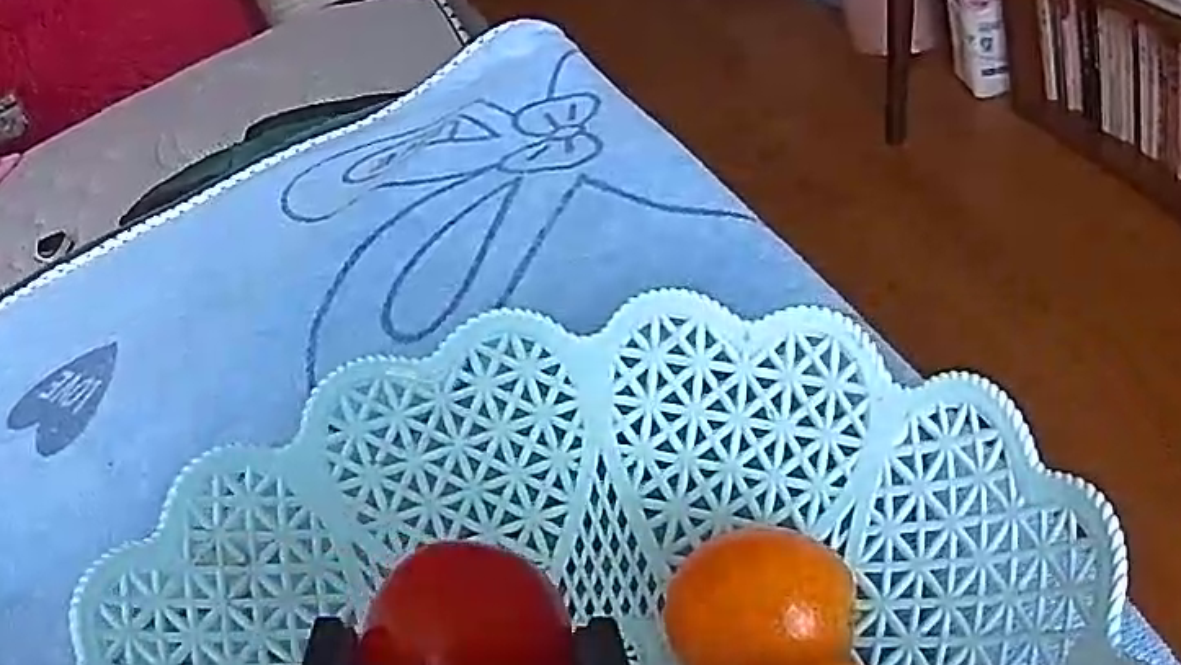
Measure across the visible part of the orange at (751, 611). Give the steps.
Real size ~ 3.9 cm
Opposite edges: (675, 650), (844, 564)
Size in the image = sqrt((844 - 675)**2 + (650 - 564)**2) = 190 px
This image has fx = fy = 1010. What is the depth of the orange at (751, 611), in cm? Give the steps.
Distance = focal length * real size / size in the image = 1010 * 3.9 / 190 = 20.7 cm
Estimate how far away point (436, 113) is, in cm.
50.9
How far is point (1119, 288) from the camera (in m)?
1.179
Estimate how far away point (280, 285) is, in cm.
42.2
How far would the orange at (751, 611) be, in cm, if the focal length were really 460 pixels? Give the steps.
Distance = focal length * real size / size in the image = 460 * 3.9 / 190 = 9.4 cm
